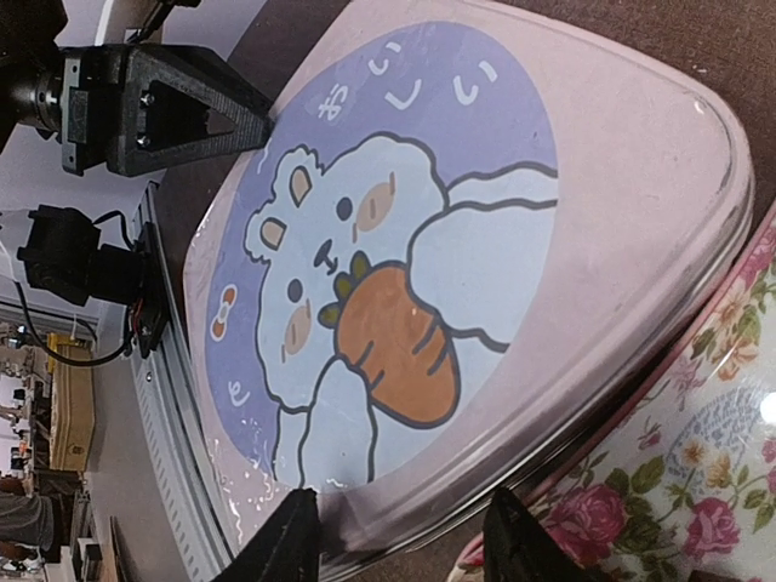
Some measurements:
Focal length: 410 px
| approach-axis distance from the fingertips to the lid seen at [486, 200] (mm) | 29 |
| fingers-to-lid seen at [486, 200] vertical offset, gripper frame (mm; positive means up) | 69 |
| distance, fingertips to the pink floral tray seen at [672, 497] (mm) | 79 |
| lateral gap from the gripper to the lid seen at [486, 200] (mm; count right as positive) | 19 |
